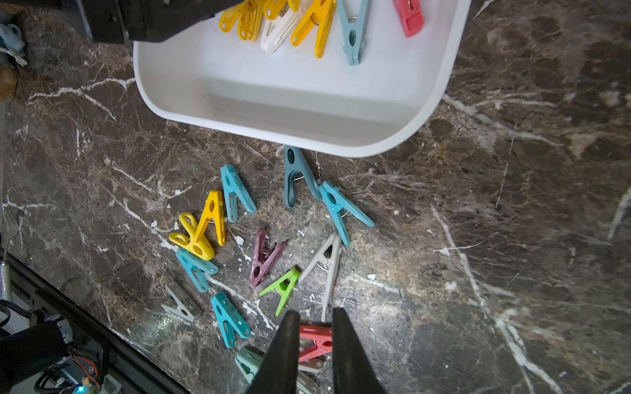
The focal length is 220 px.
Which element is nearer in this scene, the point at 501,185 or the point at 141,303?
the point at 501,185

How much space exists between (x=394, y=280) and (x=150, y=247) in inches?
11.93

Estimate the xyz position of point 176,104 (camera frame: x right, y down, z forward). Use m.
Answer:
(-0.127, -0.079, 0.204)

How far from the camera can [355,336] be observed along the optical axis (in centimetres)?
7.6

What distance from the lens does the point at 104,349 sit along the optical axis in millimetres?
322

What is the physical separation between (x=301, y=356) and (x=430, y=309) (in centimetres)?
12.7

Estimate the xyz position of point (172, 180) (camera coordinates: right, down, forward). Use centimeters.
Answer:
(-17.5, -1.7, 27.1)

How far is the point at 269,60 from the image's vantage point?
0.215m

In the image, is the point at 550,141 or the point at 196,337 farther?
the point at 196,337

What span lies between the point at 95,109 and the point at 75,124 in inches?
2.10

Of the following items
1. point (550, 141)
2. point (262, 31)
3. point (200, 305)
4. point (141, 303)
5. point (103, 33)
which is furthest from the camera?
point (141, 303)

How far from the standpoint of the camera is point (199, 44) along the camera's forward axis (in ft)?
0.755

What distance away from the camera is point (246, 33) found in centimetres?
21.5

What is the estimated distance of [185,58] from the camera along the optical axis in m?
0.223

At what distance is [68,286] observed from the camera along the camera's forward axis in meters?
0.362

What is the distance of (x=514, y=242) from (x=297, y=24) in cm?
24.4

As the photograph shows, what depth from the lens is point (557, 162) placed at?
0.497 ft

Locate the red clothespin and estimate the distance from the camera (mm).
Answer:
[315, 336], 206 mm
